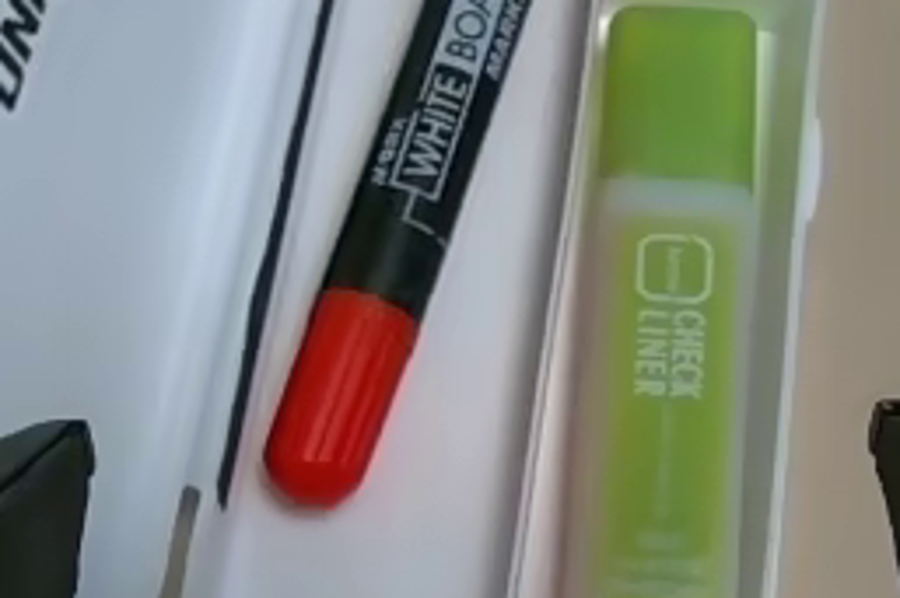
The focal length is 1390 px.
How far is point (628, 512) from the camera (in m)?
0.206
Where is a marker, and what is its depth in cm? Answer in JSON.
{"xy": [390, 250], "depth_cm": 21.4}
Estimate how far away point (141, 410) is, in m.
0.204
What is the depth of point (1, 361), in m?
0.183
